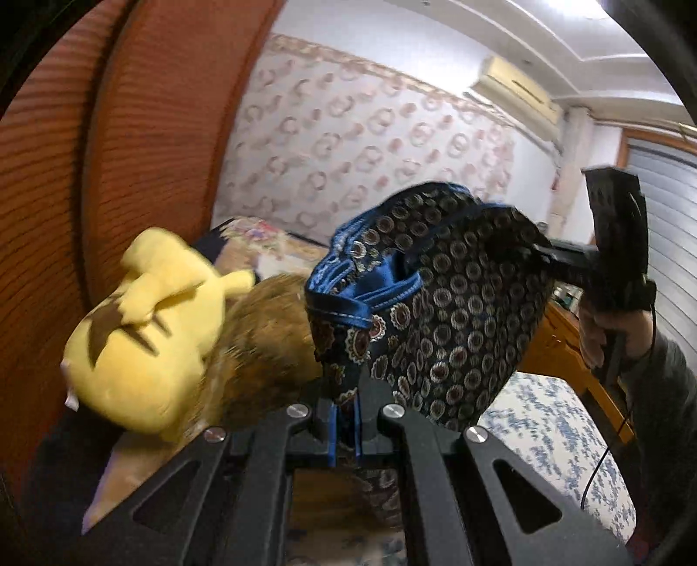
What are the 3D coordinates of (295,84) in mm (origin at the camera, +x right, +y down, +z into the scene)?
(-377, -1512, 1527)

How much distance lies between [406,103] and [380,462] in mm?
2177

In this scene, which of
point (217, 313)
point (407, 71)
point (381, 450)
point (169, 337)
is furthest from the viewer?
point (407, 71)

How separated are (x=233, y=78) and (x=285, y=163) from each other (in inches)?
43.60

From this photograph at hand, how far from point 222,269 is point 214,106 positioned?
60.2cm

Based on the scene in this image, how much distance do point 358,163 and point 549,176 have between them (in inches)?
72.96

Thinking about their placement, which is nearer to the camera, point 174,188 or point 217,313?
point 217,313

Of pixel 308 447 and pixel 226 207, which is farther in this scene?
pixel 226 207

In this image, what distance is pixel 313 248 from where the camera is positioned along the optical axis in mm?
1366

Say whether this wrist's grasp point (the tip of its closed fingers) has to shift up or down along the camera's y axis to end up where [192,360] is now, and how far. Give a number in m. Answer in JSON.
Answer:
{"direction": "down", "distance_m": 0.085}

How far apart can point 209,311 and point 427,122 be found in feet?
6.603

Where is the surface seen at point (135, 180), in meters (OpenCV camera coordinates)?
(-0.537, -0.277, 0.483)

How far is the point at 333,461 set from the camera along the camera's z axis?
0.064m

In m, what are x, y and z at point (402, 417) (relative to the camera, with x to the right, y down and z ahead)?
(0.018, 0.040, 0.075)

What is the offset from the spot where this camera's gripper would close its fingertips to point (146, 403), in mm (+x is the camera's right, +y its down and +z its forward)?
(-268, 119, 130)

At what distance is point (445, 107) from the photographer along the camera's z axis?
1.627 m

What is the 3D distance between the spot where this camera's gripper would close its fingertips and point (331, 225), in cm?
199.8

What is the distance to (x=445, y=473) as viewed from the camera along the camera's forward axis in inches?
2.01

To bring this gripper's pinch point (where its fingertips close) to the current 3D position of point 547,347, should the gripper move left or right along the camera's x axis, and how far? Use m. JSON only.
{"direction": "right", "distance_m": 1.265}

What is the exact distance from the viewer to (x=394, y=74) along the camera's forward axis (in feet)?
4.950

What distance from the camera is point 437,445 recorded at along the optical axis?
0.204ft

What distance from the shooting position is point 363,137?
1.759 metres

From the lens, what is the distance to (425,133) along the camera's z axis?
5.726 ft

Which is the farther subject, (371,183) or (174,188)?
(371,183)

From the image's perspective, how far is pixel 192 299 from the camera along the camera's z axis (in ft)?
1.432

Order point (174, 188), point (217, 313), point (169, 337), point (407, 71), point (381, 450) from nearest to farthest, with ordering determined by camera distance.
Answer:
point (381, 450) < point (169, 337) < point (217, 313) < point (174, 188) < point (407, 71)

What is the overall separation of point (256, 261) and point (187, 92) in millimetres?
691
